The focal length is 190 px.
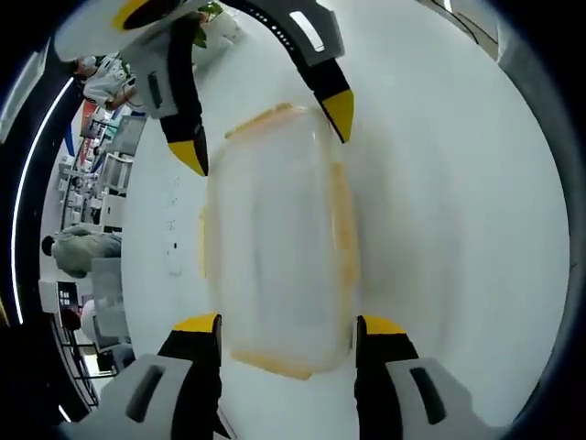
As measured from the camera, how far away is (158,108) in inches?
3.29

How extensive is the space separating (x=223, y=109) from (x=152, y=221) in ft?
1.003

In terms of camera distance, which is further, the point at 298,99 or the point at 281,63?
the point at 281,63

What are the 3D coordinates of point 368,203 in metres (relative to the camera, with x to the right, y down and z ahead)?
(0.066, -0.019, 0.153)

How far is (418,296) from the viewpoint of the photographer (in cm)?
12.2

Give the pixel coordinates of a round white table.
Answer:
(458, 211)

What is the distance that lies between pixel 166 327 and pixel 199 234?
0.825ft

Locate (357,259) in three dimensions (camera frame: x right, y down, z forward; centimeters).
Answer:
(5.6, 2.7, 15.1)

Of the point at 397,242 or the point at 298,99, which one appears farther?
the point at 298,99

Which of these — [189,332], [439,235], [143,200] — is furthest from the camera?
[143,200]

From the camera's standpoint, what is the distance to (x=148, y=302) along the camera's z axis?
14.71 inches

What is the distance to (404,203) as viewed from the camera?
138 mm

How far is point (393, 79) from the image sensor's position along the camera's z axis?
145 millimetres

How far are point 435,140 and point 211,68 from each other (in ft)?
1.888

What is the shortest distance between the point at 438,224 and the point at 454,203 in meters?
0.025

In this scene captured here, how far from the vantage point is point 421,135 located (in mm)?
131

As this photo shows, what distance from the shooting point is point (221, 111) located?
0.947 ft

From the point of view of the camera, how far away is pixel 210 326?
3.41 inches
